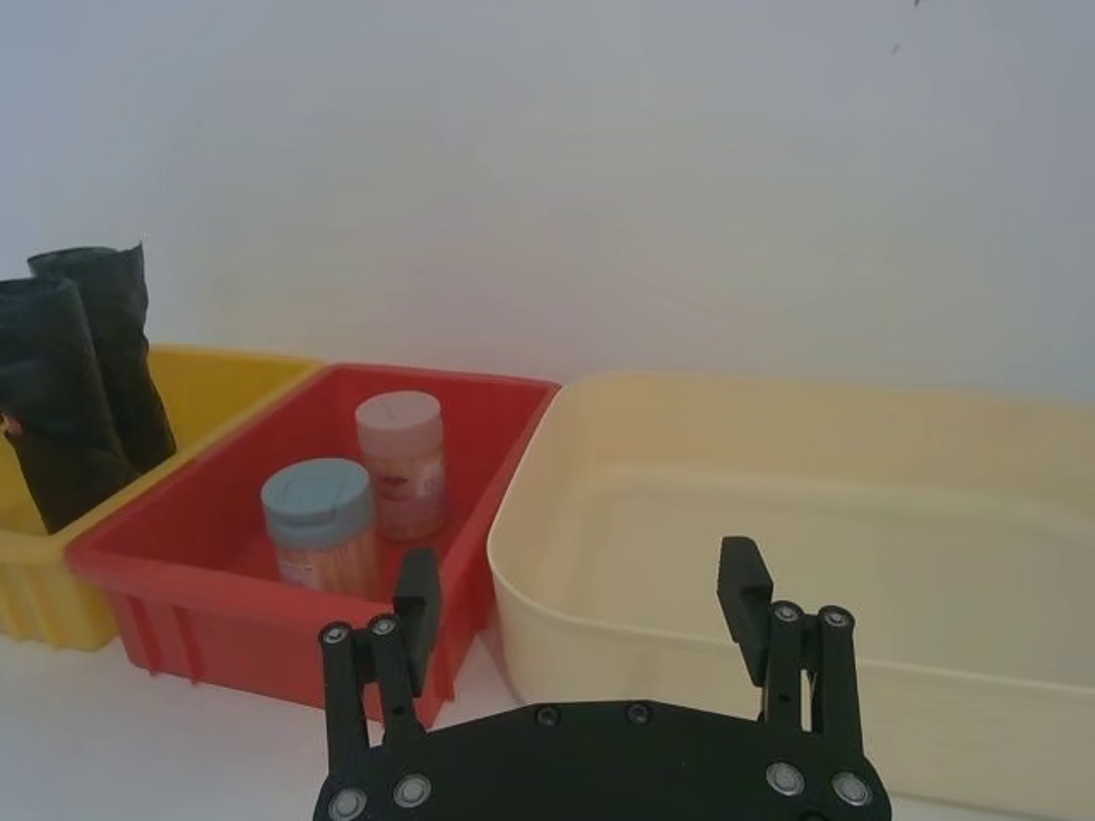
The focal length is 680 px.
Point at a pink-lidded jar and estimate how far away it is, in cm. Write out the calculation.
Location: (401, 428)
Endpoints: (395, 391), (416, 539)
Apparent size = √((416 - 395)² + (539 - 391)²) = 149 px
Actual size ≈ 9.1 cm
Distance from the camera = focal length · actual size / apparent size = 680 · 9.1 / 149 = 41.5 cm
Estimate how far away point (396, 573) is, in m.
0.391
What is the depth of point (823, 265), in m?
0.477
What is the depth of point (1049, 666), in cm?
32.8
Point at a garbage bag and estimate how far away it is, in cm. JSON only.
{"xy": [108, 274], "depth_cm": 41.2}
